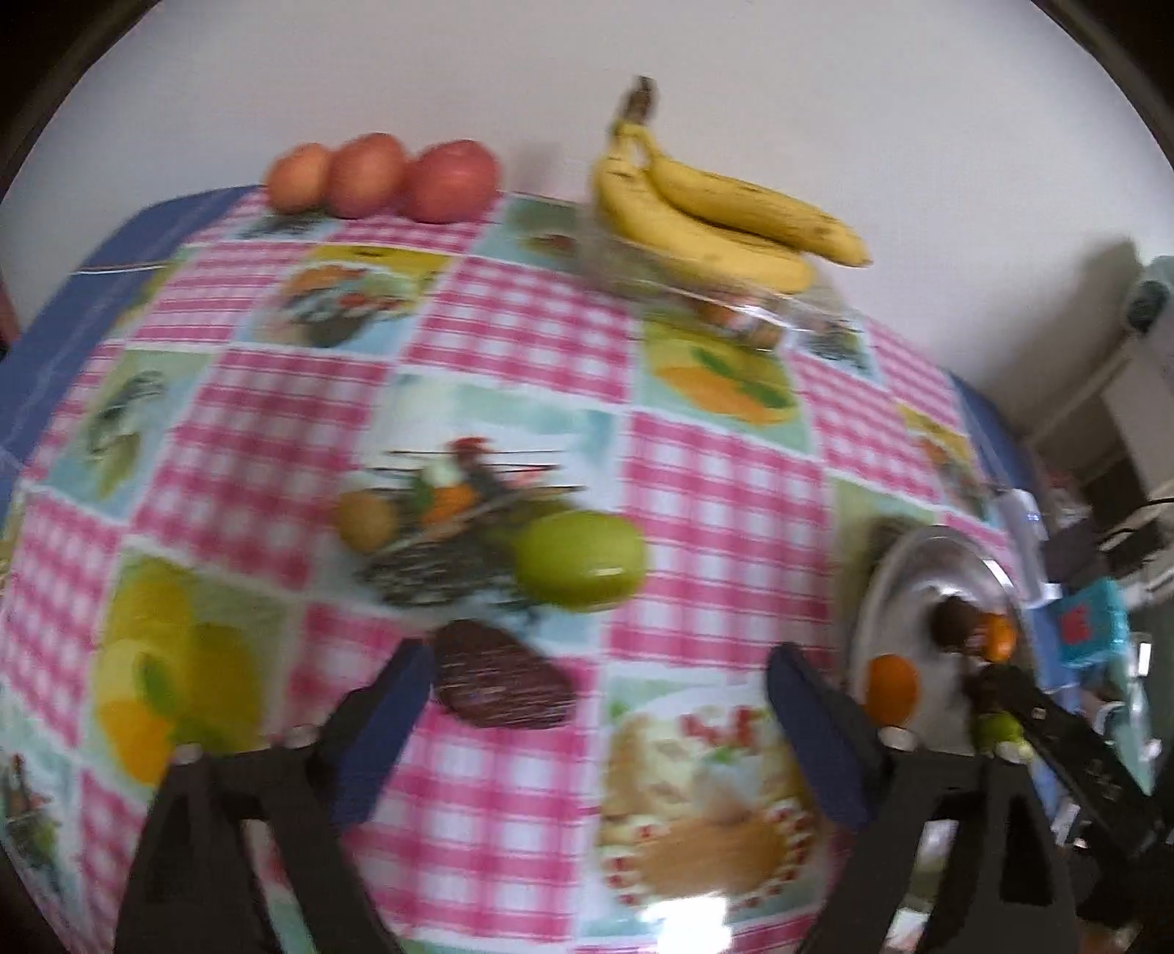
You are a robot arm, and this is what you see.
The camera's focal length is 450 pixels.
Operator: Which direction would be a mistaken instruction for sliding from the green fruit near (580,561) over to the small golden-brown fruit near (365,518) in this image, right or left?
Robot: Right
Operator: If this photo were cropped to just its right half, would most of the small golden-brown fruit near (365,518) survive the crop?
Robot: No
